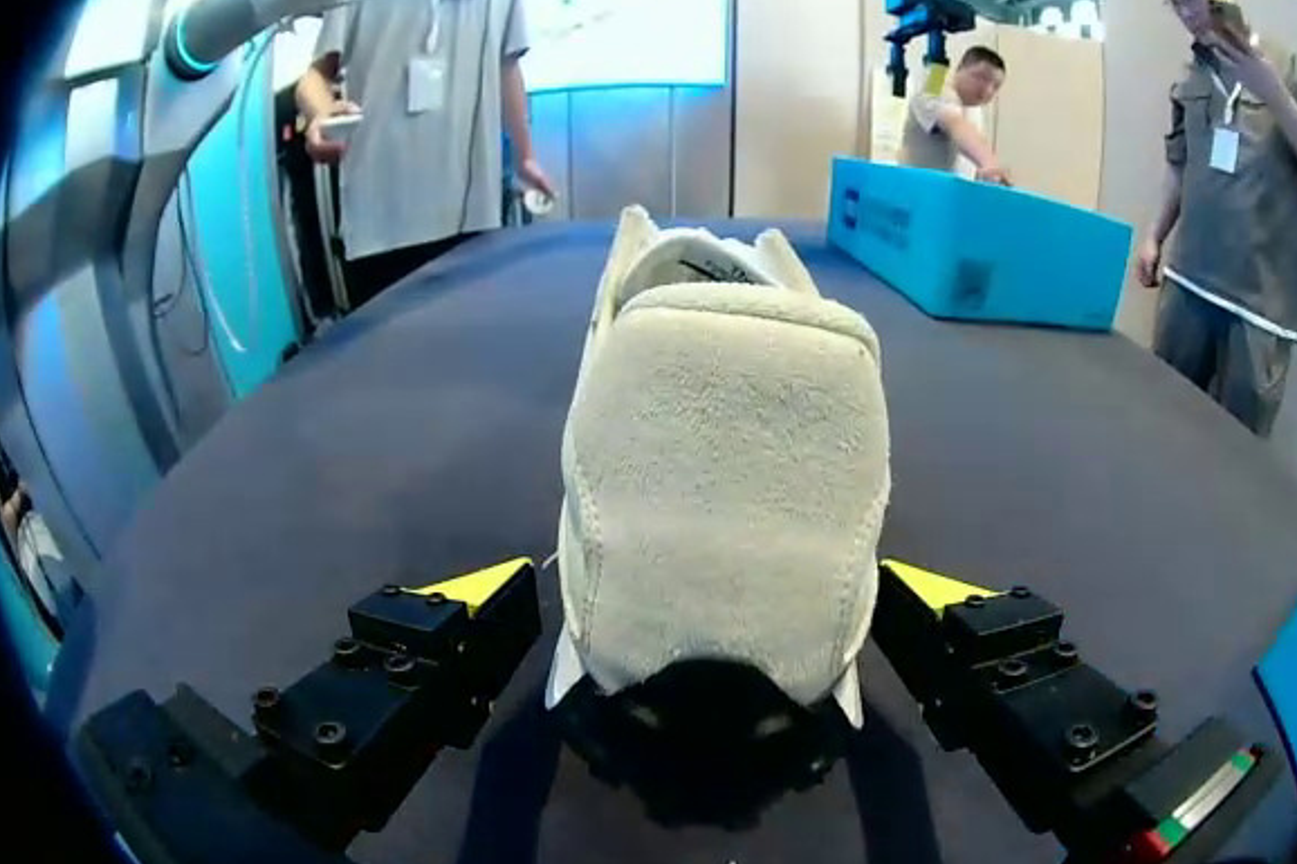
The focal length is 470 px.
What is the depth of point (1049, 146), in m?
1.617
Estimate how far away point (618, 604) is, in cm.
6.3
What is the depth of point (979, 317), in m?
0.420
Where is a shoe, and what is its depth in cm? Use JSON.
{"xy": [728, 427], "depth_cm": 5.6}
